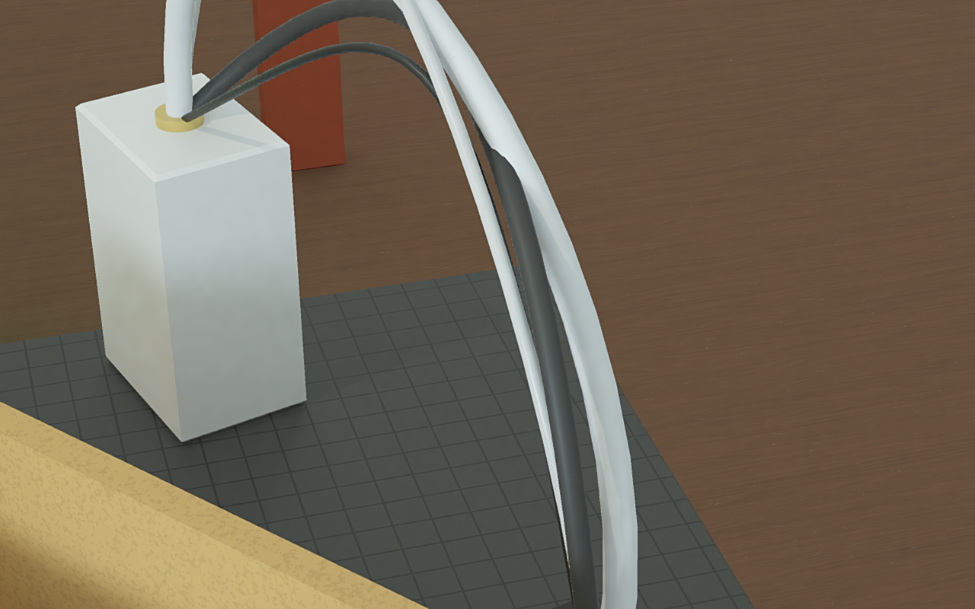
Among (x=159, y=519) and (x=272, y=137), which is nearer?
(x=159, y=519)

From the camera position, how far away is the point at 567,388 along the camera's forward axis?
686mm

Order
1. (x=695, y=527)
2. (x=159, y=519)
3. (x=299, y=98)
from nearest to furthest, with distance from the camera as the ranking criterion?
1. (x=159, y=519)
2. (x=695, y=527)
3. (x=299, y=98)

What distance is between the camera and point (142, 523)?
70.9 centimetres

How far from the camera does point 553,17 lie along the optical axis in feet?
11.055

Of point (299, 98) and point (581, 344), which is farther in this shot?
point (299, 98)

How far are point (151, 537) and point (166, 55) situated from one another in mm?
258

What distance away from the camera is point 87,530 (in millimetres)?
732

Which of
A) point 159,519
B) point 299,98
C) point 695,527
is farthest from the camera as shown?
point 299,98

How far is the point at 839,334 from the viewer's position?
2560 mm

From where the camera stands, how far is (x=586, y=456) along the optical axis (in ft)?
3.059

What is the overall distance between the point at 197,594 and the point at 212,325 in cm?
23.5

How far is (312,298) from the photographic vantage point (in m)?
1.049

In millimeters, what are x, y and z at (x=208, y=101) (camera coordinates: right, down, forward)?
(-117, -85, 913)

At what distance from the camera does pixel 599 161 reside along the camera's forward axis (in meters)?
2.949

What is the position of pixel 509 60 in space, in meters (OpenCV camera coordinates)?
(0.032, -0.362, 3.234)

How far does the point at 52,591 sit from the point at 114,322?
0.234 m

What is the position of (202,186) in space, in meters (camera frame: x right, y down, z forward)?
(-0.116, -0.048, 0.890)

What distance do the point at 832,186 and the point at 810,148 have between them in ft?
0.369

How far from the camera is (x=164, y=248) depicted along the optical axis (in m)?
0.894

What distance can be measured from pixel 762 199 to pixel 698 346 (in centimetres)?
37.7

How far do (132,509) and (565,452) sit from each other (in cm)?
14.4

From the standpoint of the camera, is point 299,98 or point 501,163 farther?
point 299,98
